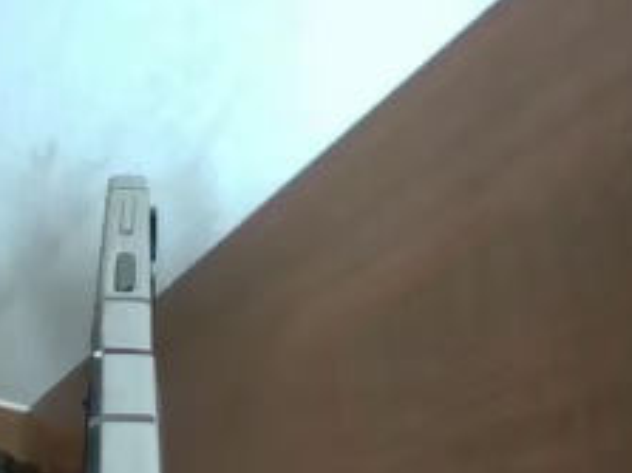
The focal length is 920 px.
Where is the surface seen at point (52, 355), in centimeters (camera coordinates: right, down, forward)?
(-29.4, 13.2, 99.0)

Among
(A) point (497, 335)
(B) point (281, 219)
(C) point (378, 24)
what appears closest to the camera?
(A) point (497, 335)

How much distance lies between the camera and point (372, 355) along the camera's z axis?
1.850ft

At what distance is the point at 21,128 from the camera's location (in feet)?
2.192

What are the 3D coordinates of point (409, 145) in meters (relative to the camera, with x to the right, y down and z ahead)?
(0.055, -0.056, 0.607)

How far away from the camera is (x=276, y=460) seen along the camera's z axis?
61.4 cm

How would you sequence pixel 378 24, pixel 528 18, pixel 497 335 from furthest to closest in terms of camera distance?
pixel 378 24, pixel 528 18, pixel 497 335

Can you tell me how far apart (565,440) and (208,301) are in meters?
0.407

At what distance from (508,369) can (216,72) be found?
28.2cm

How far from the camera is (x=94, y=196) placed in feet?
2.414

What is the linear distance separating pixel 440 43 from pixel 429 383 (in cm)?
22.3

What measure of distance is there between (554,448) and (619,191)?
0.399 ft

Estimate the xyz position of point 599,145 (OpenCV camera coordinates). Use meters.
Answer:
(0.131, -0.042, 0.474)

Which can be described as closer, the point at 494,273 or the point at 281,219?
the point at 494,273

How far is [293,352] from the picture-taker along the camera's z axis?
64.2cm

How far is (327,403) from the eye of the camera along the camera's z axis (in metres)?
0.586

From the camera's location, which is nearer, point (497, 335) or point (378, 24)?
point (497, 335)

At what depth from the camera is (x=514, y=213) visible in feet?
1.661

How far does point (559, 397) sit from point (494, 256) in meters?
0.095

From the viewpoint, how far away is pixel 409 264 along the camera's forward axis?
0.565 m

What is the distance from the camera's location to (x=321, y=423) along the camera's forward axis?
58.4 cm

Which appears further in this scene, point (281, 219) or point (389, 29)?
point (281, 219)

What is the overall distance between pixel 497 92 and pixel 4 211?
1.384 feet
